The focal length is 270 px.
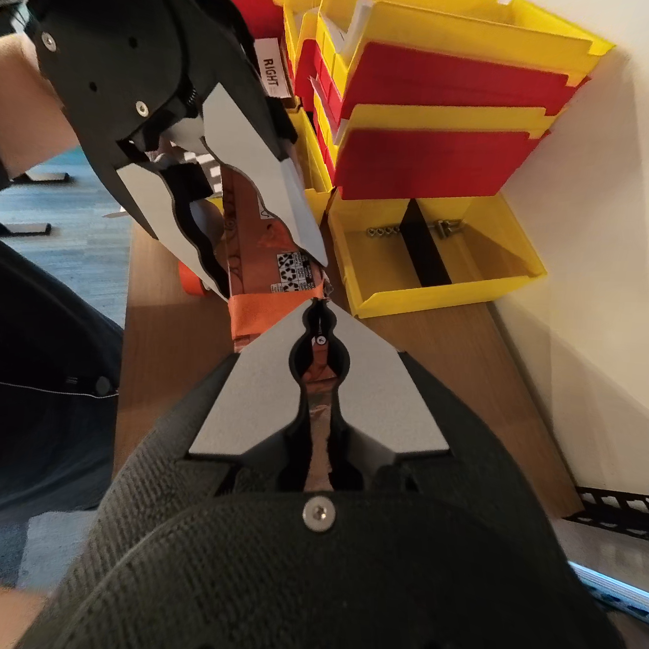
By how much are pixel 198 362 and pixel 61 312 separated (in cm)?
20.7

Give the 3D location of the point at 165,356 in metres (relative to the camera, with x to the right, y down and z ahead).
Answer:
(-0.232, 0.046, 0.396)

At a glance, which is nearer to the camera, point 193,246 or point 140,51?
point 140,51

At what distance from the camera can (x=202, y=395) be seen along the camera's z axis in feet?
0.260

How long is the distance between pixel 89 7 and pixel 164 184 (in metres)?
0.066

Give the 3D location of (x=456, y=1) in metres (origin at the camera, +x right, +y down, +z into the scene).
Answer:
(0.188, -0.458, 0.386)

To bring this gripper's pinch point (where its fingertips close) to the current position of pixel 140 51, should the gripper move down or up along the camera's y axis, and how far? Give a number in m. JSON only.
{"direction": "up", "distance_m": 0.105}

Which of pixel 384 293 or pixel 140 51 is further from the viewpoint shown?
pixel 384 293

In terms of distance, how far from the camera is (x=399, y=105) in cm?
31.2

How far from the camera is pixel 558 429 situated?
42.0 cm

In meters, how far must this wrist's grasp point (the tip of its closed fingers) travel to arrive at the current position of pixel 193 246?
0.090

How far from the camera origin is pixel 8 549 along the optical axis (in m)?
1.131

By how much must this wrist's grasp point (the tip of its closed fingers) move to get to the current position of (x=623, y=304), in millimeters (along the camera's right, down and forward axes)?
(361, -11, 175)

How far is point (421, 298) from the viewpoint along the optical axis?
0.415 meters

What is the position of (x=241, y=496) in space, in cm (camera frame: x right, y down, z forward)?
(-1.6, 3.3, 5.3)

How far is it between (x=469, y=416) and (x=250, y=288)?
5.15 inches

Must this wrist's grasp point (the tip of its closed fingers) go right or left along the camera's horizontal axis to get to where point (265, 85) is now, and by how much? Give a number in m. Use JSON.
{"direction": "left", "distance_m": 0.117}

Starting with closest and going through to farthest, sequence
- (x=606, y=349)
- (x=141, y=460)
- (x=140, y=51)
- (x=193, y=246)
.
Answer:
1. (x=141, y=460)
2. (x=140, y=51)
3. (x=193, y=246)
4. (x=606, y=349)

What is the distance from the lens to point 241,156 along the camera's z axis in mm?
139

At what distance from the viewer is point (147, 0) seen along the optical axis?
10.9 cm

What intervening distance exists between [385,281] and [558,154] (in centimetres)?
28.9

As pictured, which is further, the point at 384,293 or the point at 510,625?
the point at 384,293

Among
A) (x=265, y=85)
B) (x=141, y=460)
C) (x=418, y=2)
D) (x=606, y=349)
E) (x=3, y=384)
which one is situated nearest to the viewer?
(x=141, y=460)

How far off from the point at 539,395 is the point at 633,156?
335 millimetres

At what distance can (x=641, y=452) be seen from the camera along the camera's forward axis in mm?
324

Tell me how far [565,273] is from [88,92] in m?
0.525

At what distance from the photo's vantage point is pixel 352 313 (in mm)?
428
